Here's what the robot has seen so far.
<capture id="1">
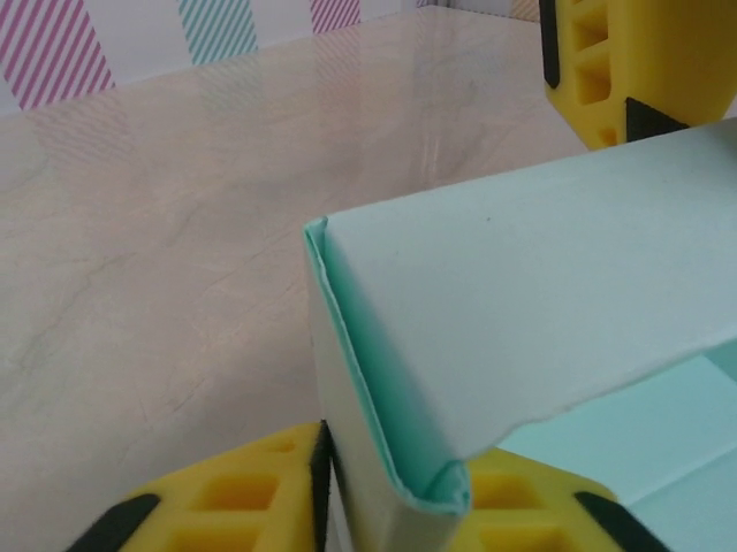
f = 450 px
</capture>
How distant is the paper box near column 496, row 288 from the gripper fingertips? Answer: Approximately 2.1 inches
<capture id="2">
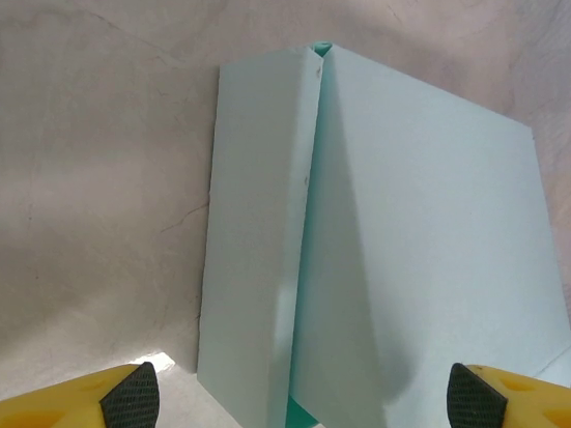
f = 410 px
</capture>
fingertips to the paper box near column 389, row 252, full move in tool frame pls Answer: 0.8 inches right, 0.9 inches up, 0.8 inches forward
